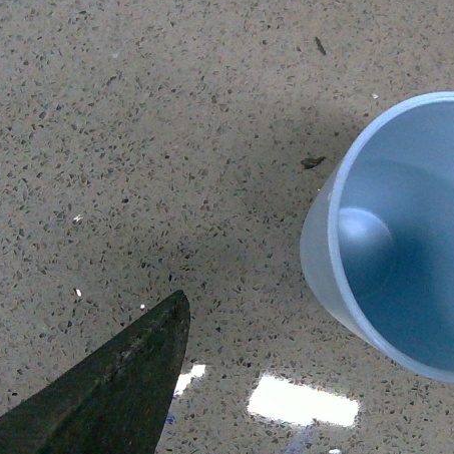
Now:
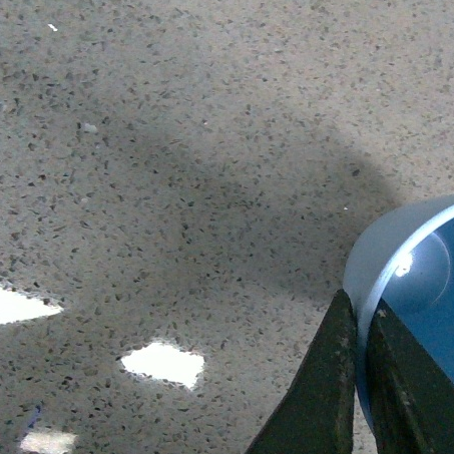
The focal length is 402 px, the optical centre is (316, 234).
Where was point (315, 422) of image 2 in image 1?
on the gripper
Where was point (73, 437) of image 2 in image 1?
out of view
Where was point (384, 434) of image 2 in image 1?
on the gripper
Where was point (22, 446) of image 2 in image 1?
out of view
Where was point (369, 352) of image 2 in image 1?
on the gripper
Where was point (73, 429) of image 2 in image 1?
out of view
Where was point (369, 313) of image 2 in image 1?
on the gripper
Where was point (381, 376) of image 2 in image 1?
on the gripper
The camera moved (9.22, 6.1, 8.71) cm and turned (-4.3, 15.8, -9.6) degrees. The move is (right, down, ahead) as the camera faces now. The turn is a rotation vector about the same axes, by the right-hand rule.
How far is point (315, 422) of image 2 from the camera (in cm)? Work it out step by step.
In image 1: it moves with the camera, so can't triangulate
Depth by eye ≈ 6.1 cm
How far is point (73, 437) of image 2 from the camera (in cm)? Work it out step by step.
In image 1: out of view, so can't triangulate
Depth by eye ≈ 14.3 cm
